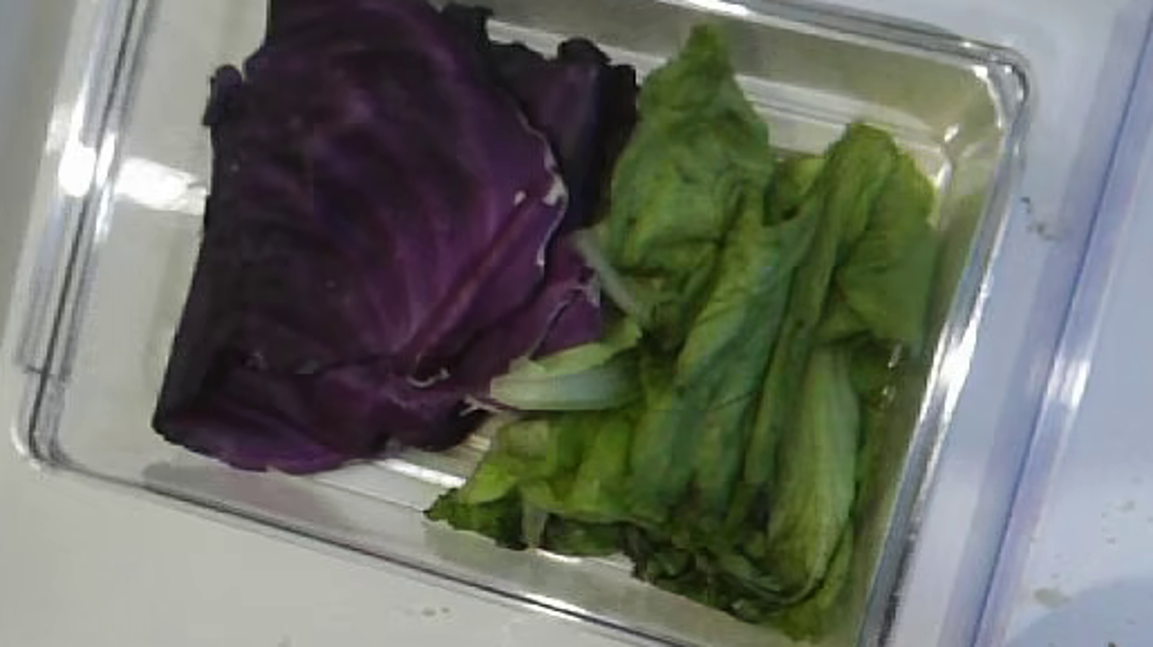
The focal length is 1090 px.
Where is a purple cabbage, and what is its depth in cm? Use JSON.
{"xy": [383, 260], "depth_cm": 24.8}
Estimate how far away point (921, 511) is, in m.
0.253
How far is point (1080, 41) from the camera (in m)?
0.261
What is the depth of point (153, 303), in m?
0.292
